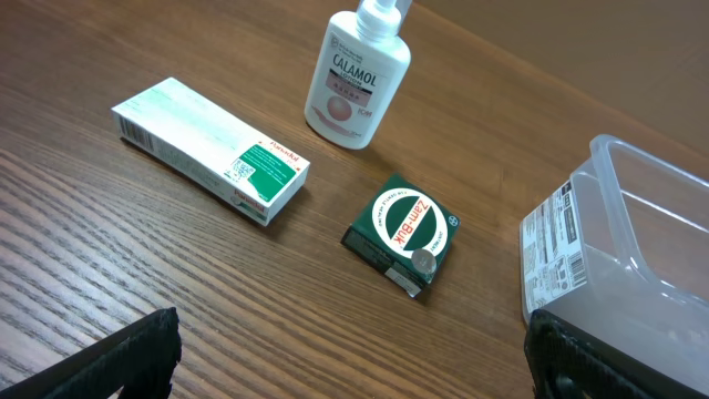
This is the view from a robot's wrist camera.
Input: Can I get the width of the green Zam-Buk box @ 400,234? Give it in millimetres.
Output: 61
